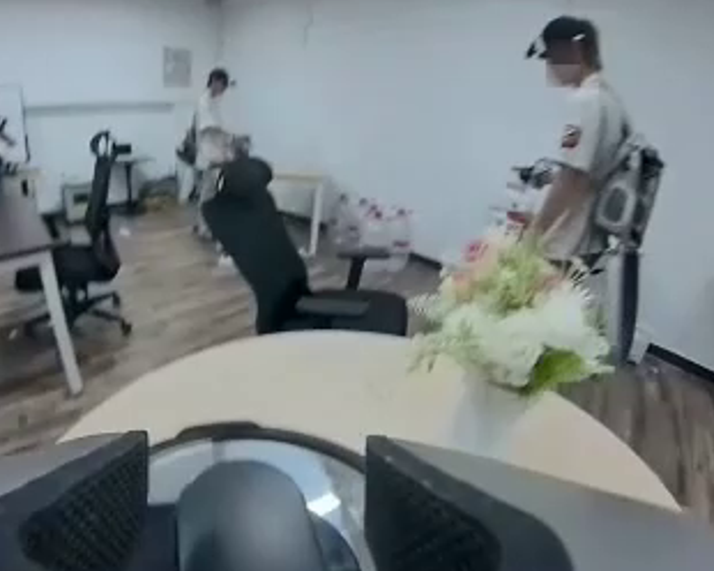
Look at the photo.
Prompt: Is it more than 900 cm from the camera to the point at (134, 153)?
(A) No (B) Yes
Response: A

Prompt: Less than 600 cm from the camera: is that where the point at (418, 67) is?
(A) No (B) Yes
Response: B

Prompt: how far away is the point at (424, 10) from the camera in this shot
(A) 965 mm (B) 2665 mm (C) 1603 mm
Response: B

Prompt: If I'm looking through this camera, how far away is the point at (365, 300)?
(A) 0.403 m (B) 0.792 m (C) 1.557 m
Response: C

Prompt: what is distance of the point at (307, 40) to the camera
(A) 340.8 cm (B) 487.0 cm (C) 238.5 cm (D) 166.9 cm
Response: A

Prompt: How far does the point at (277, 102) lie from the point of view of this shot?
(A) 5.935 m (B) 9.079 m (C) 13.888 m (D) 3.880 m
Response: D

